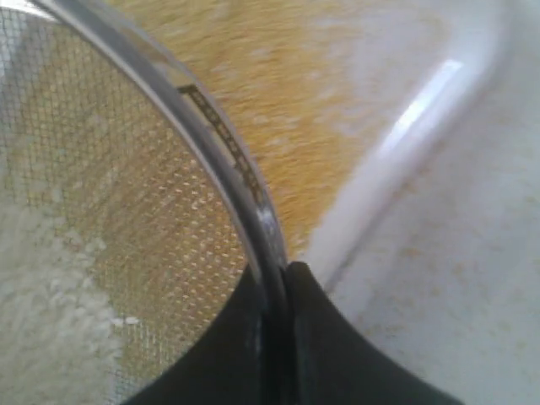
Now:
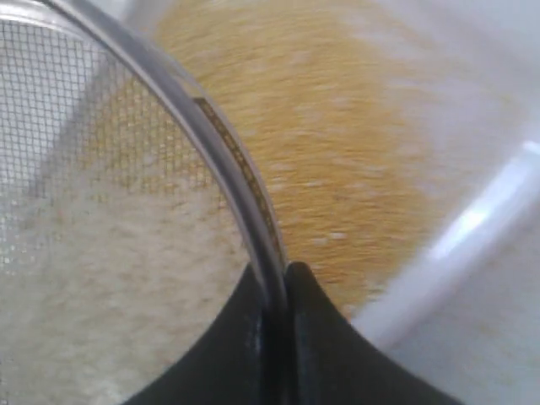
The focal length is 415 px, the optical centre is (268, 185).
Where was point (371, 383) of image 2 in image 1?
on the gripper
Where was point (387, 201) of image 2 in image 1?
[306, 152]
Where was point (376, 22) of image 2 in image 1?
out of view
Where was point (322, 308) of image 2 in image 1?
on the gripper
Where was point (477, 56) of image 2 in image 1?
out of view
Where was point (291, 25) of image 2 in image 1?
out of view
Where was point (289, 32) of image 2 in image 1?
out of view
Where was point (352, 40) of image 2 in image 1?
out of view
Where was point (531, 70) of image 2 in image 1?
out of view
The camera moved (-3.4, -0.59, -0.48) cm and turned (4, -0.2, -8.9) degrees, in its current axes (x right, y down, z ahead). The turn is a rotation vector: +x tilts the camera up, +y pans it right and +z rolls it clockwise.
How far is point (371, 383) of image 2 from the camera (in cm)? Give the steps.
Match in image 1: it moves with the camera, so can't triangulate
Depth by eye ≈ 6.2 cm
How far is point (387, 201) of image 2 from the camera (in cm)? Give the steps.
Match in image 1: (306, 152)
Lens distortion: small
Without the rotation = (306, 152) rotated by (-4, 0.2, 8.9) degrees = (310, 187)
Shift in x = 310 − 387 = -77 px
Pixels from centre = 310 − 268 = 42 px
Depth = (focal length × move right − pixels from centre × move ahead) / shift = (415 × (-3.4) − 42 × (-0.48)) / (-77) = (-1411 − (-20.16)) / (-77) = -1390.84 / (-77) = 18.1 cm
